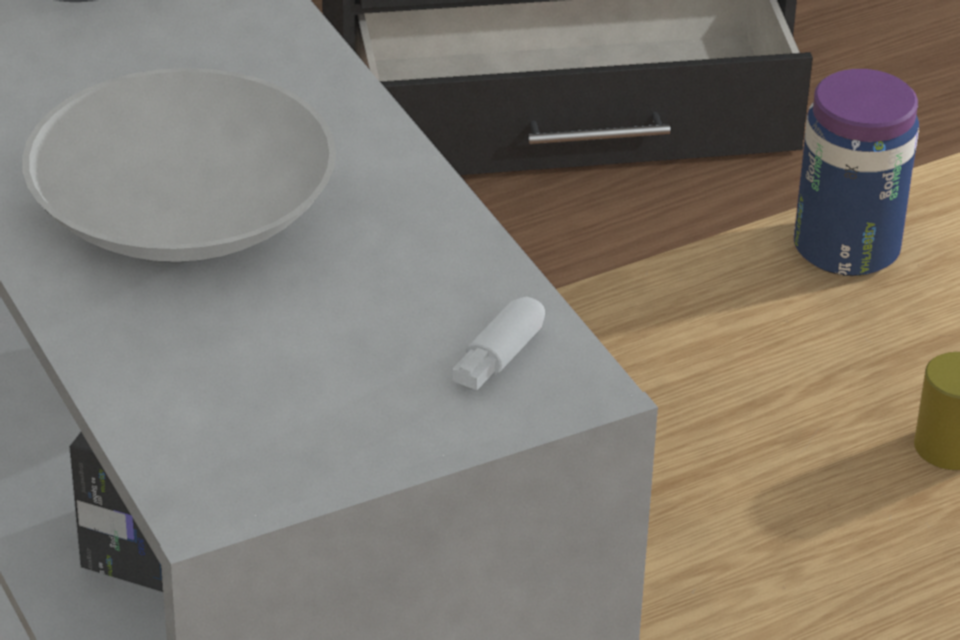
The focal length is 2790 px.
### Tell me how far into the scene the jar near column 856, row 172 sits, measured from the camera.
6.2ft

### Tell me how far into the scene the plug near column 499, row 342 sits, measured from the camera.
3.8ft

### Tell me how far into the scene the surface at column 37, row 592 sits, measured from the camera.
4.5ft

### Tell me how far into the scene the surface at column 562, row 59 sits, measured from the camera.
11.2ft

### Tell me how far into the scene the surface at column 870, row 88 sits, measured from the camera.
6.2ft

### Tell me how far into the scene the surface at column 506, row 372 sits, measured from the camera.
3.8ft

